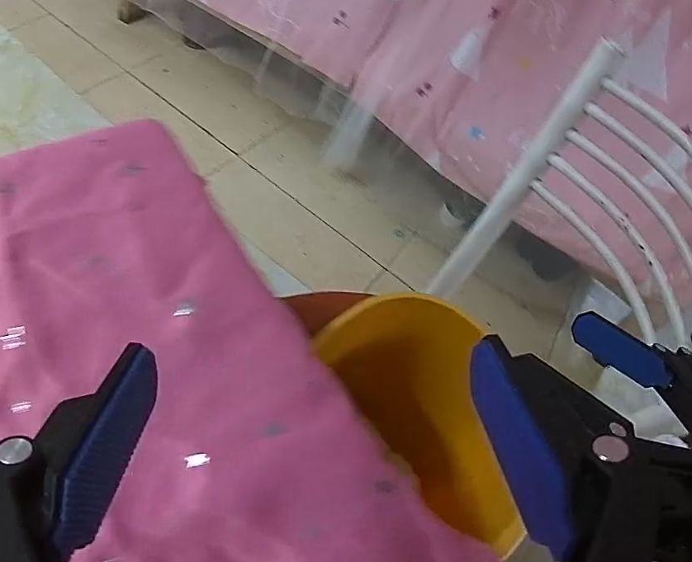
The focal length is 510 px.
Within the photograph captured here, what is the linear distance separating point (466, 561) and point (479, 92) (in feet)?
3.486

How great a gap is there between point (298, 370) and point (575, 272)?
4.558ft

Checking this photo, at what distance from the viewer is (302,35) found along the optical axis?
1200 millimetres

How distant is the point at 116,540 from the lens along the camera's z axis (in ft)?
0.553

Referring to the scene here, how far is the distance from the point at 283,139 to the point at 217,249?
1.229m

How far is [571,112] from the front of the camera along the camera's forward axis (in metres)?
0.468

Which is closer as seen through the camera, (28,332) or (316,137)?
(28,332)

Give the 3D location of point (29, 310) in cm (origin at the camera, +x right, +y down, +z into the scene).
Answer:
(-15.2, 1.9, 21.1)

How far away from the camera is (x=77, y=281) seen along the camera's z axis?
0.751 ft

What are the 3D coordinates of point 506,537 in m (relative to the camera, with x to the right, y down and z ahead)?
(0.125, 0.200, 0.342)

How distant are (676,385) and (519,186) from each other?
0.367 m

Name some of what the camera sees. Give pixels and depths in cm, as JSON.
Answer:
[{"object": "yellow bin", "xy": [414, 383], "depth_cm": 52.7}, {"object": "pink-clothed table", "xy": [74, 268], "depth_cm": 23.2}]

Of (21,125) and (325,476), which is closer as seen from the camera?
(325,476)

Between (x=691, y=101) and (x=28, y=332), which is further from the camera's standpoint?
(x=691, y=101)

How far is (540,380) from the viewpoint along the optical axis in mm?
97

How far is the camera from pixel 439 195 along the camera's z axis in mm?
1376

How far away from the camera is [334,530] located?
0.677 feet

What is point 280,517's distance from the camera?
0.202m
